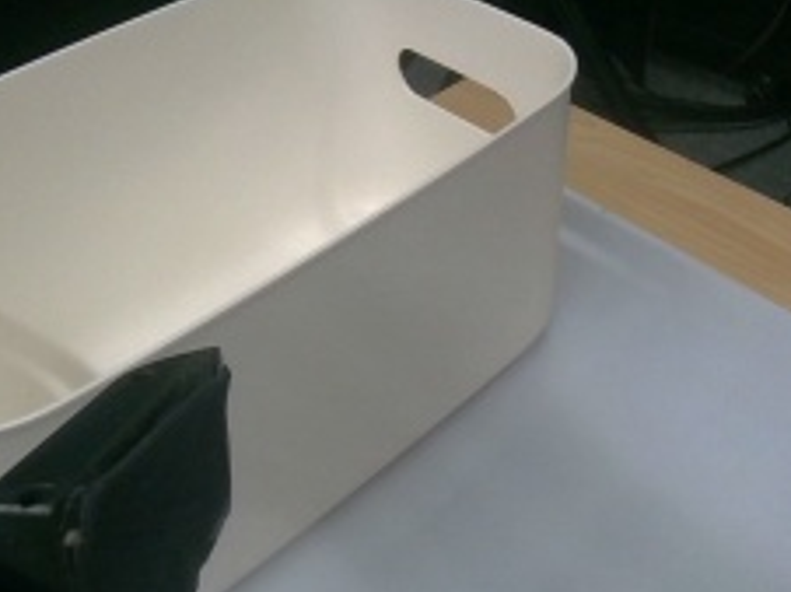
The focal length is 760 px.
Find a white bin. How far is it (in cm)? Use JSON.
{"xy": [201, 187], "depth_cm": 39.7}
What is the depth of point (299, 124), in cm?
41.8
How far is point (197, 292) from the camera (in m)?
0.419
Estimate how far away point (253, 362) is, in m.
0.233
